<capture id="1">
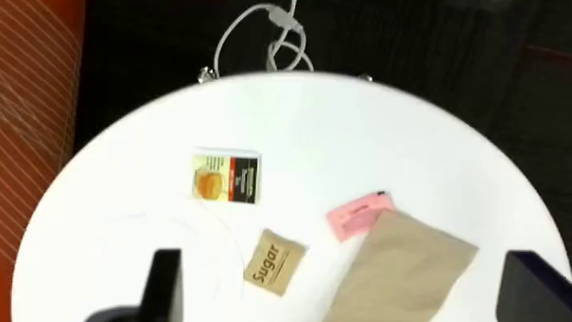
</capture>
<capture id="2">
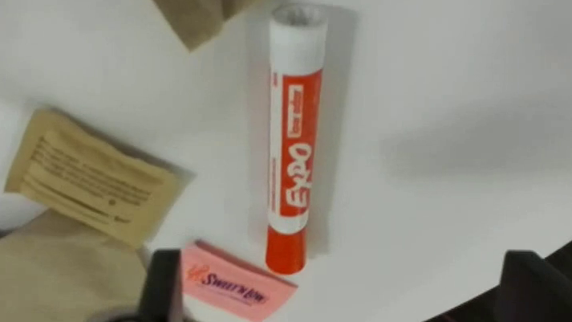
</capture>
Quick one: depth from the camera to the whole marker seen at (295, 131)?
21.1 cm

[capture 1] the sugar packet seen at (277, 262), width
4.7 cm

